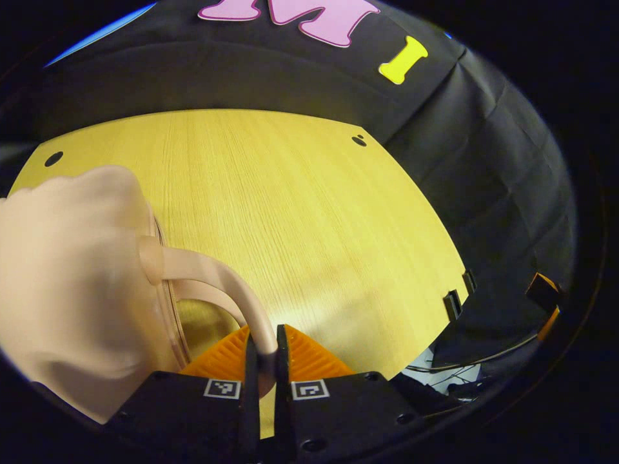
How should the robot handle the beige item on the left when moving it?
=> Keep a firm grip on its curved handle and move it slowly so it doesn't tip or swing.
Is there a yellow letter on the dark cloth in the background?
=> Yes, there is.
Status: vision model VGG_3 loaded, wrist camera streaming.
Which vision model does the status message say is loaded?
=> VGG_3
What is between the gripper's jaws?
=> The curved handle of a beige object
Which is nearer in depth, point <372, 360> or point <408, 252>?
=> Closer: point <372, 360>
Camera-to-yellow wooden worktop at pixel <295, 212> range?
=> 33.8 centimeters.
